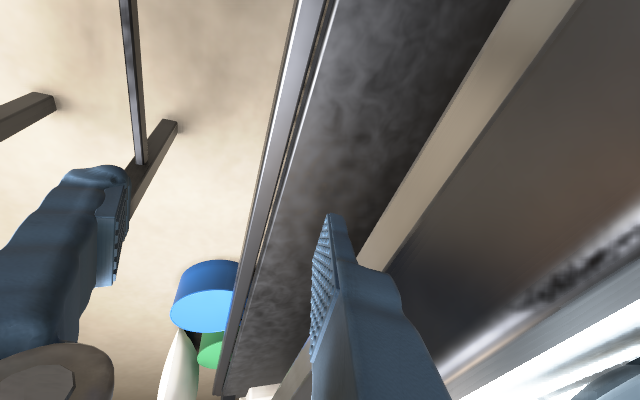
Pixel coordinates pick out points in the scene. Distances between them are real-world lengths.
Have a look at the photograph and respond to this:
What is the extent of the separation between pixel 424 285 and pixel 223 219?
48.38 inches

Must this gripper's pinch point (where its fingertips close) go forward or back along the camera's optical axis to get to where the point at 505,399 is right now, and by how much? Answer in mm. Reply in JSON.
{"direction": "forward", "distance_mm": 105}

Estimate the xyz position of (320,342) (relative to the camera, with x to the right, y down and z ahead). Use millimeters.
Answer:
(0, 46, 81)

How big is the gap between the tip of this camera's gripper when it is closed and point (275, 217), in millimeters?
643

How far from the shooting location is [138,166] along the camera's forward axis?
63.2 cm

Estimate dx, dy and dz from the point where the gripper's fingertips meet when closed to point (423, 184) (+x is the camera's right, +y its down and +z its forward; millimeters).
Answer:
(67, -31, 16)

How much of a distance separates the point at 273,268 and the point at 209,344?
3.309 feet

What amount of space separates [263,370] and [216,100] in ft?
4.989

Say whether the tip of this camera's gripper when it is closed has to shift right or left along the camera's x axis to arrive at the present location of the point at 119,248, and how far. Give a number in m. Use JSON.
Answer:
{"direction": "left", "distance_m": 0.075}

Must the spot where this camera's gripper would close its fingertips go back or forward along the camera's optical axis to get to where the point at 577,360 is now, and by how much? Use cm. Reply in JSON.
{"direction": "forward", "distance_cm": 4.5}

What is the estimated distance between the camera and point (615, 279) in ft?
0.175

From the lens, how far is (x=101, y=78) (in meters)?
0.769

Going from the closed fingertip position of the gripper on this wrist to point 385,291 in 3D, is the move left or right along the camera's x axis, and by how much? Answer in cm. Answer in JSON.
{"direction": "right", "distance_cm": 2.1}

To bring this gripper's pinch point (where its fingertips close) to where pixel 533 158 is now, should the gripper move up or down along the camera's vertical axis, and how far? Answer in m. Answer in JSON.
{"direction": "up", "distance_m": 0.032}

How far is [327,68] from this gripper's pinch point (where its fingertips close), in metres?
0.501

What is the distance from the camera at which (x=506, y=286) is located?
0.216ft

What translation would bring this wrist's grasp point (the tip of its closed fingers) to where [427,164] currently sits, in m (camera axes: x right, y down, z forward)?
(0.070, -0.044, 0.015)

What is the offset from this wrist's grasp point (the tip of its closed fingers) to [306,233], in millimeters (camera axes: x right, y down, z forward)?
(-45, 93, 700)

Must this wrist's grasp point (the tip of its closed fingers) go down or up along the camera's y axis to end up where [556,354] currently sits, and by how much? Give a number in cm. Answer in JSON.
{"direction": "down", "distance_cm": 7.4}

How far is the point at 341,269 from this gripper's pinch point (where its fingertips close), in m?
0.062
